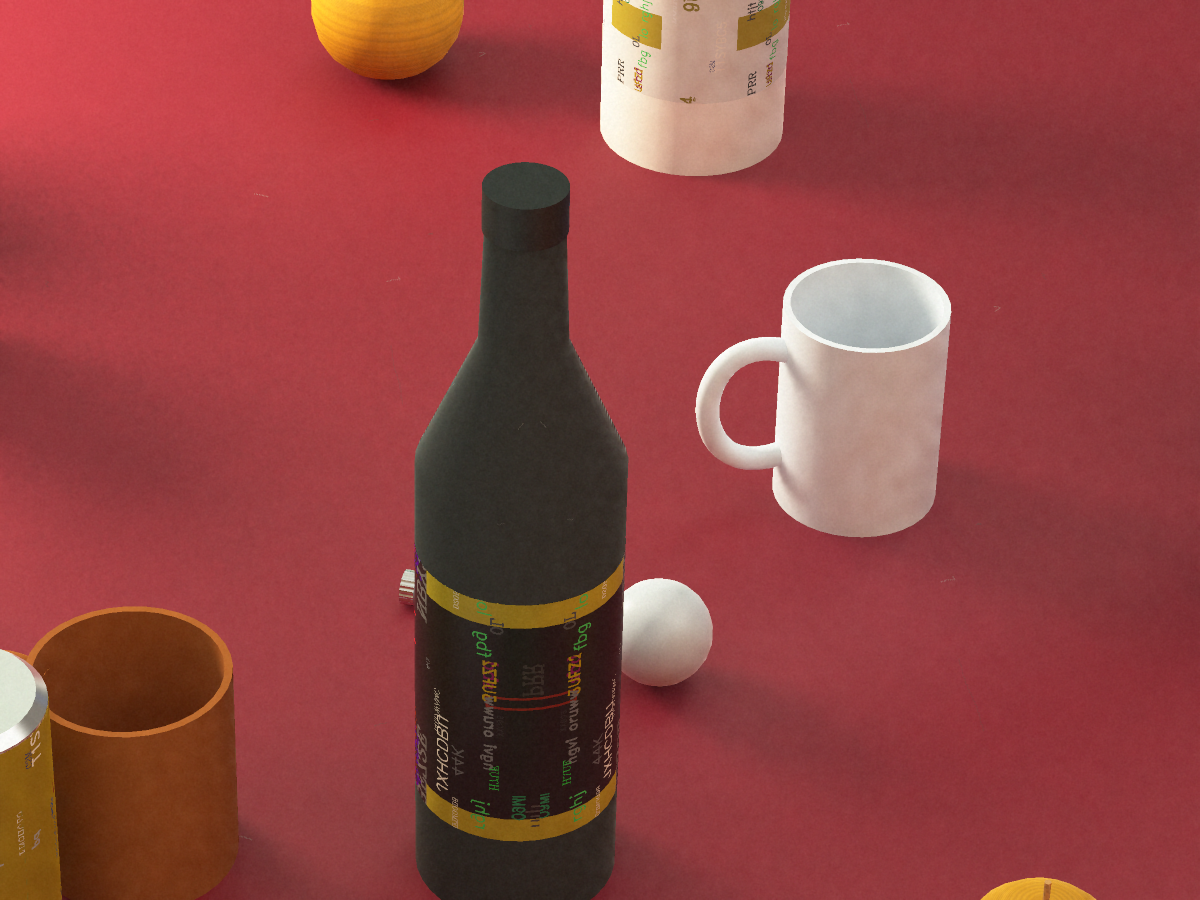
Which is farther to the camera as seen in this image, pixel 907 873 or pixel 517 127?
pixel 517 127

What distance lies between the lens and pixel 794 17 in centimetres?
213.7

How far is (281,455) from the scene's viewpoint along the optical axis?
5.985 ft

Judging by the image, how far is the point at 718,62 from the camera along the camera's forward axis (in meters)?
1.98

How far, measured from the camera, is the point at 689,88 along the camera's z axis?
1.99m

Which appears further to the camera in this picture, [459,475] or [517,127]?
[517,127]

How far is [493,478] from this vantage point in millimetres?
1477

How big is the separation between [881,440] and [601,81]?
0.35m

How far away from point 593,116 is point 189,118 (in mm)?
194

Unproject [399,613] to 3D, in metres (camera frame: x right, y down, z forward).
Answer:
(-0.082, 0.067, 1.738)

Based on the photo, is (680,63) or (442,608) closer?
(442,608)

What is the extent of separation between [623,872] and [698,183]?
0.49m

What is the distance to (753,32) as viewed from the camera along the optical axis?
6.486 ft

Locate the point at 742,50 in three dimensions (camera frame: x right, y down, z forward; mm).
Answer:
(66, -186, 1979)

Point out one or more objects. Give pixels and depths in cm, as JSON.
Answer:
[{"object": "ball", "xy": [664, 632], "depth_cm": 167.6}]

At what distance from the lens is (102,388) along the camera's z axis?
186.1cm

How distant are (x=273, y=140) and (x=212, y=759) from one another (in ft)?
1.75

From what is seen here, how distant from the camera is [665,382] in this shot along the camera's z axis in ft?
6.15
